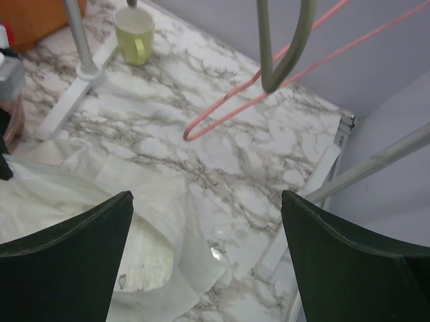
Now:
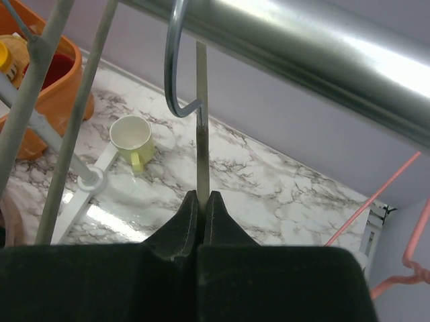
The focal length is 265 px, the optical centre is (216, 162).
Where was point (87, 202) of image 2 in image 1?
[86, 92]
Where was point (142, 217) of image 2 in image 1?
[141, 109]
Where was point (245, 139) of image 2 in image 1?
[235, 53]
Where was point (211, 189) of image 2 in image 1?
[205, 90]
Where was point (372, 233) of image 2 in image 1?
[342, 137]
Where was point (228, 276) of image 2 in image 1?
on the gripper
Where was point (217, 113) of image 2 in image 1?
[208, 28]
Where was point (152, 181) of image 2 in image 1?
[149, 80]
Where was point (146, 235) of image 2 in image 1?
[146, 124]
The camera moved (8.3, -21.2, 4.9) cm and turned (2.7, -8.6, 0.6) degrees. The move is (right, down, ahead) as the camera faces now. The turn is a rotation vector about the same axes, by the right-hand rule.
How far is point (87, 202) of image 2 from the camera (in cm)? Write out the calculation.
In image 1: (86, 92)
Lens distortion: small
Without the rotation = (86, 92) rotated by (-2.7, 8.6, -0.6) degrees = (133, 110)
Parallax in y = 110 - 202 = -92 px
Pixels from centre = 110 - 162 = -52 px
Depth = (focal length * move down - pixels from centre * move ahead) / parallax = (265 * (-21.2) - (-52) * 4.9) / (-92) = (-5618 - (-254.8)) / (-92) = -5363.2 / (-92) = 58.3 cm
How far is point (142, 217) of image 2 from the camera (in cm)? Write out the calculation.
In image 1: (141, 109)
Lens distortion: small
Without the rotation = (141, 109) rotated by (-2.7, 8.6, -0.6) degrees = (182, 124)
Parallax in y = 124 - 217 = -93 px
Pixels from centre = 124 - 162 = -38 px
Depth = (focal length * move down - pixels from centre * move ahead) / parallax = (265 * (-21.2) - (-38) * 4.9) / (-93) = (-5618 - (-186.2)) / (-93) = -5431.8 / (-93) = 58.4 cm
